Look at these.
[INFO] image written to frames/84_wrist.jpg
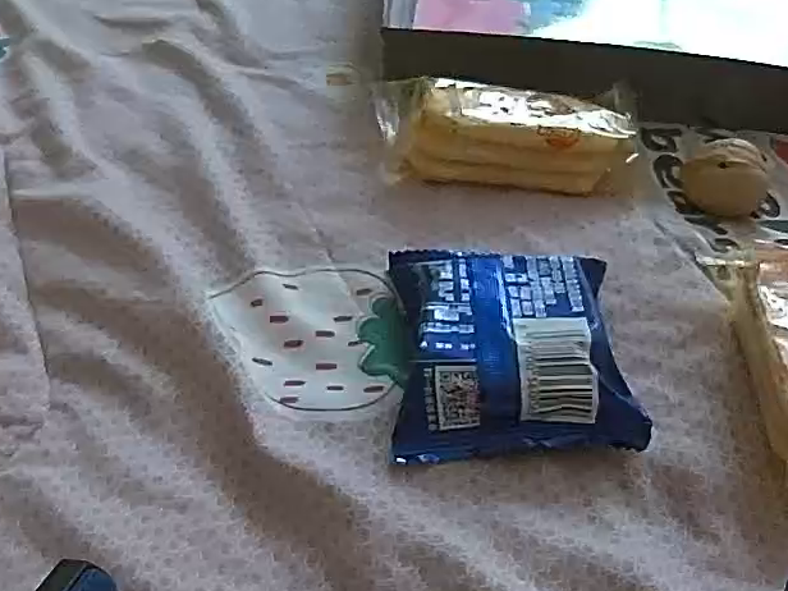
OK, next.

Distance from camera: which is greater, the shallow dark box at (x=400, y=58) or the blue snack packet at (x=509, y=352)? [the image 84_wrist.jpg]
The shallow dark box

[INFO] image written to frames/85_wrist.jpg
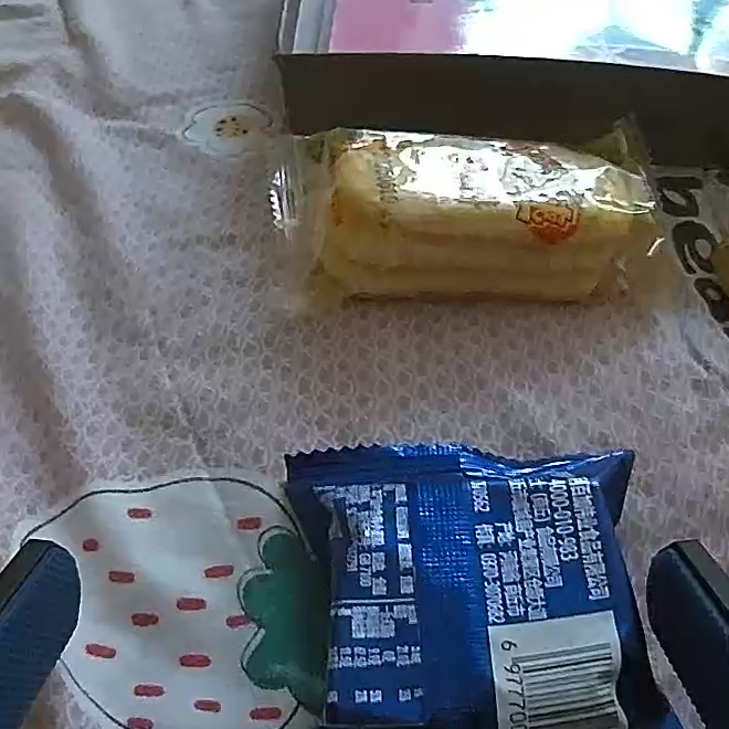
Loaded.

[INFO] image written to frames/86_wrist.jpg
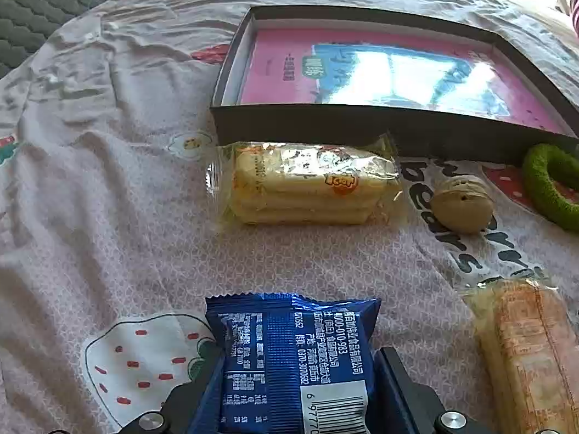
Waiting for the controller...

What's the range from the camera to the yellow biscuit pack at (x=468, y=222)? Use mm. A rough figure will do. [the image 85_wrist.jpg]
Roughly 155 mm

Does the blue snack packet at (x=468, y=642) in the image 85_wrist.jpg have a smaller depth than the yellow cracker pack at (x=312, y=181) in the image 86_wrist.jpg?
Yes

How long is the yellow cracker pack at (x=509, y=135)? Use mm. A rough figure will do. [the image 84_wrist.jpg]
Roughly 90 mm

